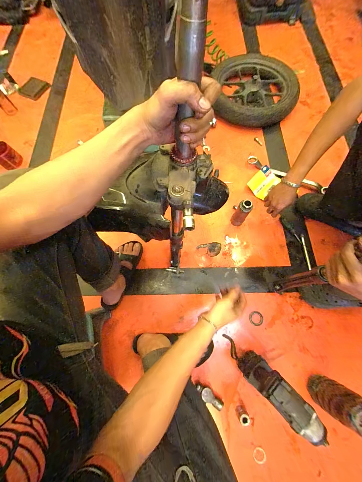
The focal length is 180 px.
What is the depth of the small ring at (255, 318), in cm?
67.0
